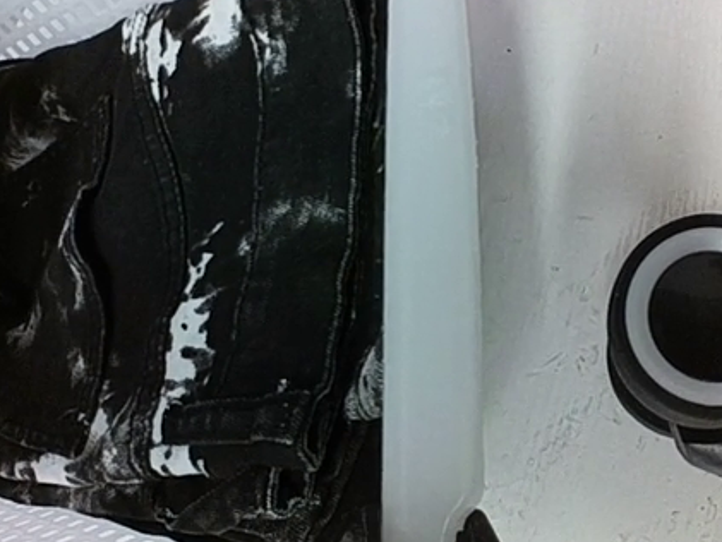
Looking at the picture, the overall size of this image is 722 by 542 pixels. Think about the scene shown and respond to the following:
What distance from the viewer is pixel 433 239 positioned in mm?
98

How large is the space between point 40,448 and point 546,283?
20.8 centimetres

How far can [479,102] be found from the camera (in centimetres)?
22.2

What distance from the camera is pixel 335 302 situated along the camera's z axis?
0.517ft

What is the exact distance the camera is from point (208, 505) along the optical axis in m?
0.16

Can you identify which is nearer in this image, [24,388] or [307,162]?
[307,162]

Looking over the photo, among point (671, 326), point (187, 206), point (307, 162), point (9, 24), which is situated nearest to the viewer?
point (671, 326)

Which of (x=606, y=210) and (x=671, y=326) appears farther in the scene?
(x=606, y=210)

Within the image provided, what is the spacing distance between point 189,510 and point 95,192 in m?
0.14

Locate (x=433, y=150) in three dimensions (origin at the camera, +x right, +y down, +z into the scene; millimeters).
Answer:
(13, -21, 103)

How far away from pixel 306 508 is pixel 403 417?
2.75 inches

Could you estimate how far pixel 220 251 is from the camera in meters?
0.19

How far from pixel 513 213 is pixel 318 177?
2.91 inches

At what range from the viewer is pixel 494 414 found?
0.19 metres

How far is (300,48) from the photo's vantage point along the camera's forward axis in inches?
7.09

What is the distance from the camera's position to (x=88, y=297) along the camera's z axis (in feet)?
0.74

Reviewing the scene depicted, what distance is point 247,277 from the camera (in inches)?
7.15

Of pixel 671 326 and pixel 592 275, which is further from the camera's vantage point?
pixel 592 275

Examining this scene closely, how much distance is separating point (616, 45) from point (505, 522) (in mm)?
179

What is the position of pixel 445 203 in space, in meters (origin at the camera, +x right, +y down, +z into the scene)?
(0.014, -0.012, 0.100)

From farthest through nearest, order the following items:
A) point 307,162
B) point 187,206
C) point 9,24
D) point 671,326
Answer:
point 9,24, point 187,206, point 307,162, point 671,326

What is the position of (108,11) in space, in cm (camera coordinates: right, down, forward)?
(-11.4, -11.3, 23.0)

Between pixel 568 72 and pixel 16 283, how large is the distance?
0.27 m
